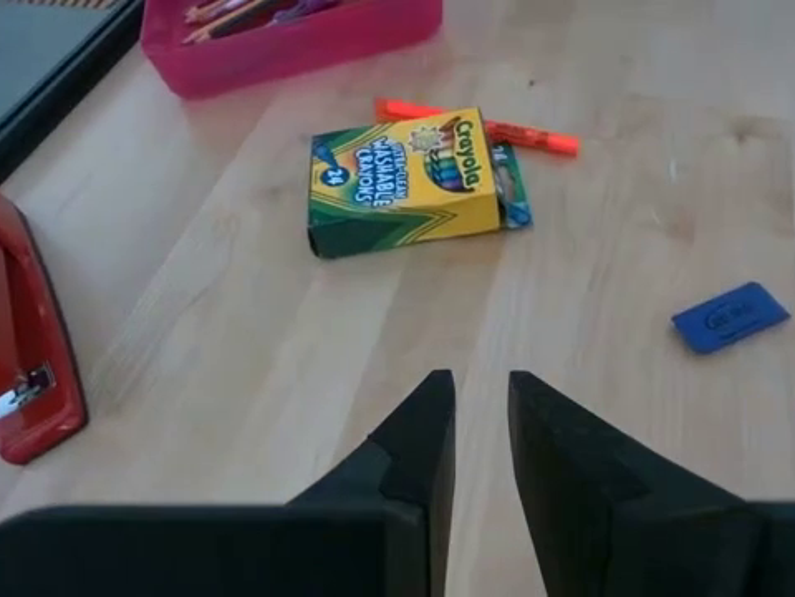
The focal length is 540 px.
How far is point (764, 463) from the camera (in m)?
0.207
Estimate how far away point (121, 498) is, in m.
0.232
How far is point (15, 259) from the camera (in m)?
0.292
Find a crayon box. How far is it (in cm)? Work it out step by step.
Location: (414, 174)
Edges: (310, 198), (516, 164)
Span in the image = √((516 - 310)² + (198 - 164)²) = 209 px
Actual span ≈ 11.8 cm
Depth = focal length × actual span / span in the image = 540 × 11.8 / 209 = 30.5 cm
